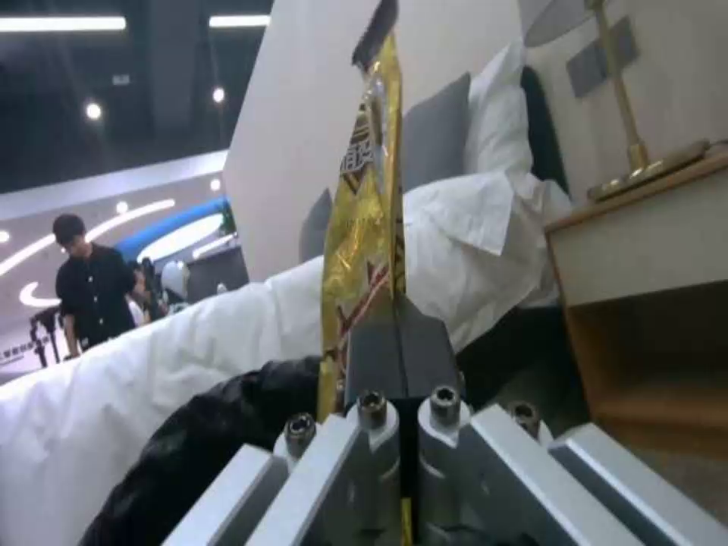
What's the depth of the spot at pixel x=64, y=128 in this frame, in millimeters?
4635 millimeters
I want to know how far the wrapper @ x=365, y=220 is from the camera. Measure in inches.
5.6 inches
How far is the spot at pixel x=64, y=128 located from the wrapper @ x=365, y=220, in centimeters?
599.5 centimeters
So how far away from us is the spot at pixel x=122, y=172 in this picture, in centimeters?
499.6 centimeters
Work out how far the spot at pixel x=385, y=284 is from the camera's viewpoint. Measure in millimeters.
133 millimeters
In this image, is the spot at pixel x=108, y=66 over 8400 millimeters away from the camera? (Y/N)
N
